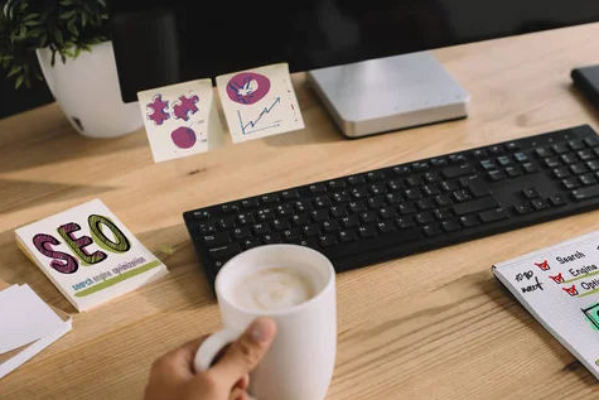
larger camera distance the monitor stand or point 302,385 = the monitor stand
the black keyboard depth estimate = 1124 mm
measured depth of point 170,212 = 1141 mm
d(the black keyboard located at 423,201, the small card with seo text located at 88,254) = 307 mm
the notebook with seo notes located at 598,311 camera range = 1028 mm
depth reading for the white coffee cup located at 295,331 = 889 mm
